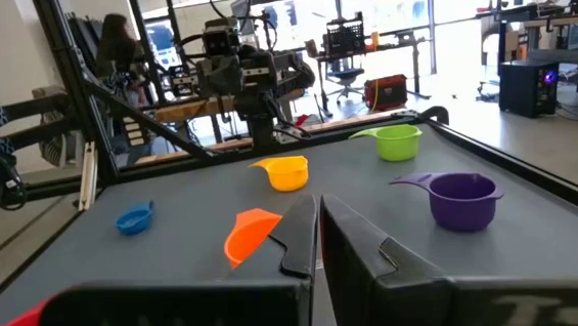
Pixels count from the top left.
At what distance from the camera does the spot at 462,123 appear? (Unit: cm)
366.4

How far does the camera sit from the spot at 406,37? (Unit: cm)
425.3

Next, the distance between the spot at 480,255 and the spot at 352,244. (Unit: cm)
33.1

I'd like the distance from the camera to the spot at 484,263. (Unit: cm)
32.5

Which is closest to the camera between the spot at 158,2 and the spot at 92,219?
spot at 92,219

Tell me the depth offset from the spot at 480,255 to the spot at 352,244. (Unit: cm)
-26.6

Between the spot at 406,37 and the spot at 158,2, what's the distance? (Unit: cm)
300.8

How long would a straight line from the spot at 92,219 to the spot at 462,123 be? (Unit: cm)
387.1

